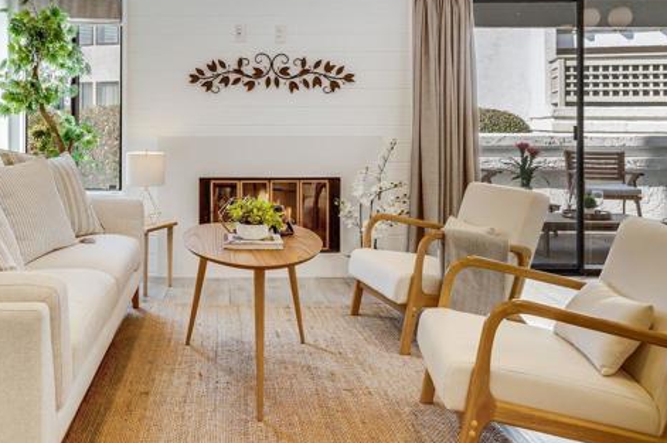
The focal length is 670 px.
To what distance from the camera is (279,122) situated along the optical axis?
16.3 ft

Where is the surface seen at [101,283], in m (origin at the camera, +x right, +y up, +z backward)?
(-0.98, -0.26, -2.77)

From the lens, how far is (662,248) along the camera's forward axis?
95.6 inches

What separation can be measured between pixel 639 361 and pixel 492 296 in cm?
103

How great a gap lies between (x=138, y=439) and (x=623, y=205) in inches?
173

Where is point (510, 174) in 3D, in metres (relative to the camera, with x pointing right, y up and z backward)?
(1.31, 0.39, -5.47)

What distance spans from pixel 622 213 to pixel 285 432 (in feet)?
12.8

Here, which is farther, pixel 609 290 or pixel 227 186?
pixel 227 186

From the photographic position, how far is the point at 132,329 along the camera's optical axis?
361 centimetres

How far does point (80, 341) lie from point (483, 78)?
396 centimetres

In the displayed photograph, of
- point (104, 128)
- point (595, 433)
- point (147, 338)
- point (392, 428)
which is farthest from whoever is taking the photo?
point (104, 128)

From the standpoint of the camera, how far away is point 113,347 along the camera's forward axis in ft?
10.9

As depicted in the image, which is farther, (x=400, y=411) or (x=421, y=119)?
(x=421, y=119)

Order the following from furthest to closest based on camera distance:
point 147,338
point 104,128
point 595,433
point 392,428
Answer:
point 104,128
point 147,338
point 392,428
point 595,433

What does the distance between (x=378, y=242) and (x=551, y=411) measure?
2.92 metres

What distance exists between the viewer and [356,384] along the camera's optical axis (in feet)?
10.2

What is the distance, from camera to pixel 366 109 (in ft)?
16.6

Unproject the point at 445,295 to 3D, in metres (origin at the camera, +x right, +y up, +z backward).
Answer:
(0.42, -0.27, -2.87)

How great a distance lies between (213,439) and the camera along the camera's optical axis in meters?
2.52

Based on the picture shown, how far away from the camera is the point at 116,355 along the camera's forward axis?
3211 millimetres

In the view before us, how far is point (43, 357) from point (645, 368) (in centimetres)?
180

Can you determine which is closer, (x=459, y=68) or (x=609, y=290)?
(x=609, y=290)

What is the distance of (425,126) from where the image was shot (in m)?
4.99
